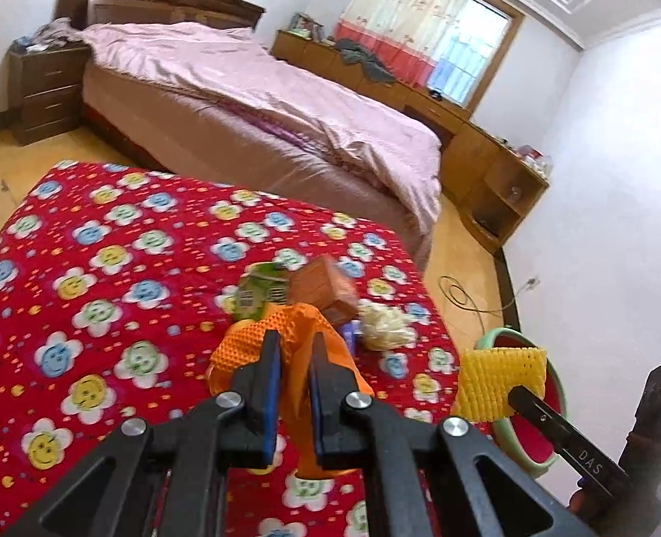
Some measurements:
Query: How far is the point at (259, 456) from where the picture was taken? Report lengths in cm. A rough figure will do. Return JSON.
Result: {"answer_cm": 6}
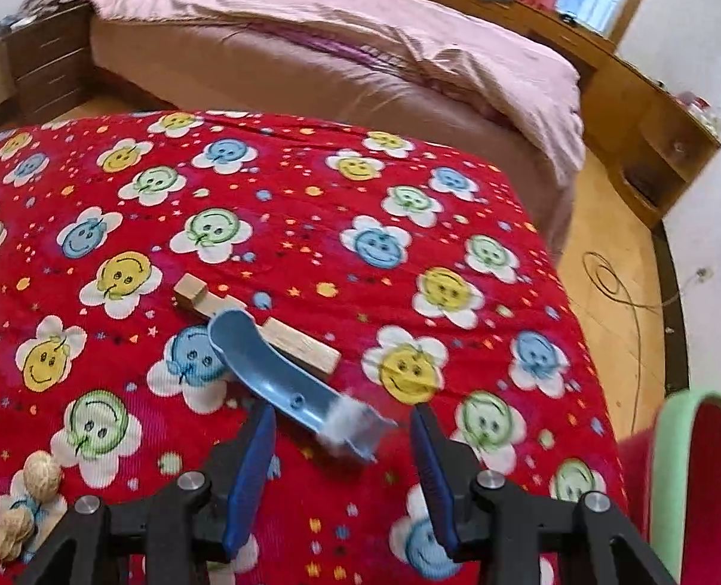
Query: How far is the point at (155, 277) from where the picture was taken? Report lengths in cm. A rough figure will do. Return JSON.
Result: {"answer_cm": 15}
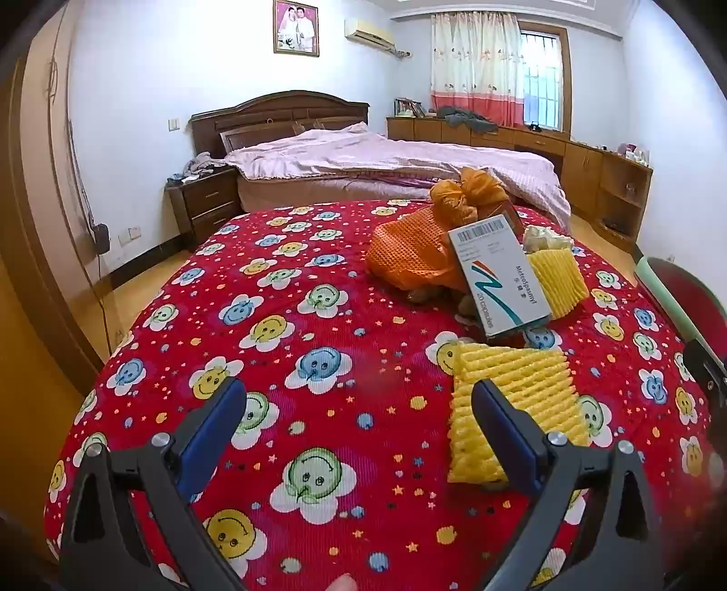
Query: How far is the point at (205, 223) from where the picture was taken? Report lengths in cm. A rough figure will do. Return JSON.
Result: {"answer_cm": 159}
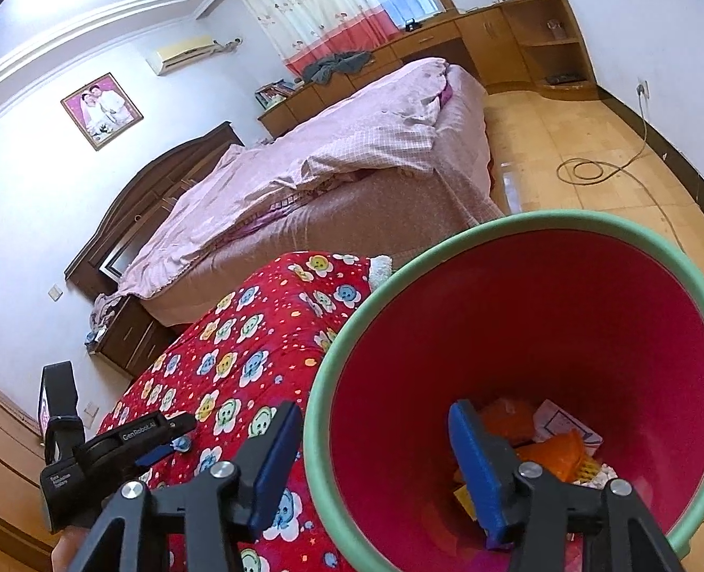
Query: How far is the point at (279, 429) from where the picture was taken? Report lengths in cm. A rough figure will do. Return JSON.
Result: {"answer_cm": 10}
